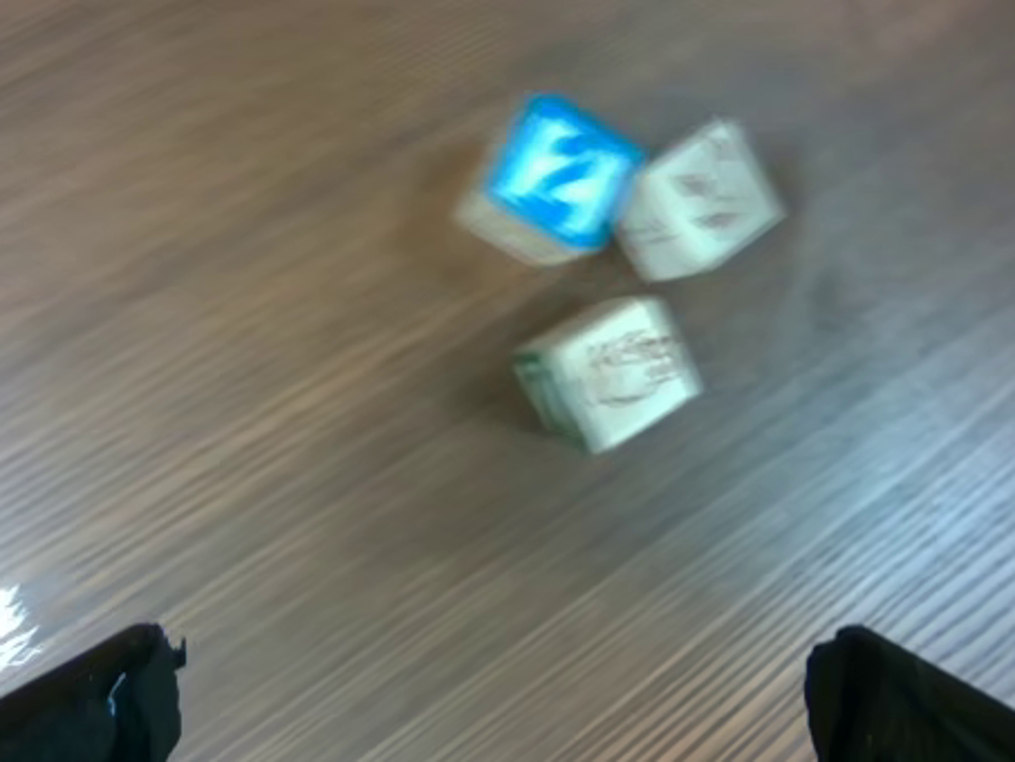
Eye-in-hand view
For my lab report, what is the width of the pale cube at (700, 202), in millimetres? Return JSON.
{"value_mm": 44}
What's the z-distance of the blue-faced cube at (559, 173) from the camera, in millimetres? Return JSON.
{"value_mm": 174}
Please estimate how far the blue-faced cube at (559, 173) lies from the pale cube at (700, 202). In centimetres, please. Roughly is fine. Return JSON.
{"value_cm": 4}
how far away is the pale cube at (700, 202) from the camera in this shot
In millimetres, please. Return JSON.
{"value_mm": 185}
